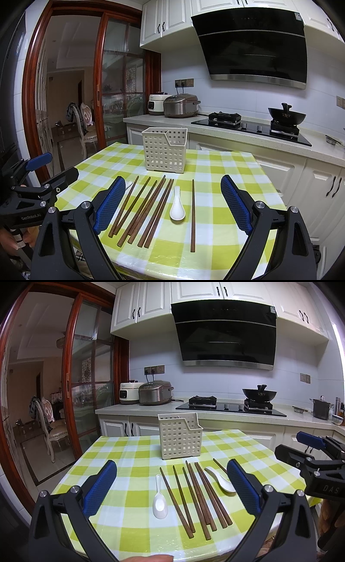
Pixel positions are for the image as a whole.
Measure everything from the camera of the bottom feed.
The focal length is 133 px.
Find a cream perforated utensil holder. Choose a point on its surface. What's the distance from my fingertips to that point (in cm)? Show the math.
Where the fingertips would meet: at (171, 458), depth ~ 13.1 cm
Cream perforated utensil holder: at (179, 436), depth ~ 43.9 cm
Forward = object depth - fingertip depth = 43.9 - 13.1 = 30.8 cm
Right of the fingertips ~ 2.5 cm
Down from the fingertips ~ 0.6 cm
Total distance = sqrt(forward**2 + right**2 + down**2) = sqrt(30.8**2 + 2.5**2 + 0.6**2) = 30.9 cm
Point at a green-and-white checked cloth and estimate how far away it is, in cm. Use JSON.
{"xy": [121, 454], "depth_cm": 49.1}
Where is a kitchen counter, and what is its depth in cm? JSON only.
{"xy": [215, 413], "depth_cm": 74.7}
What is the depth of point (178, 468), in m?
0.403
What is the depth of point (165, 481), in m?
0.343
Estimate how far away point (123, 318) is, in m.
0.997
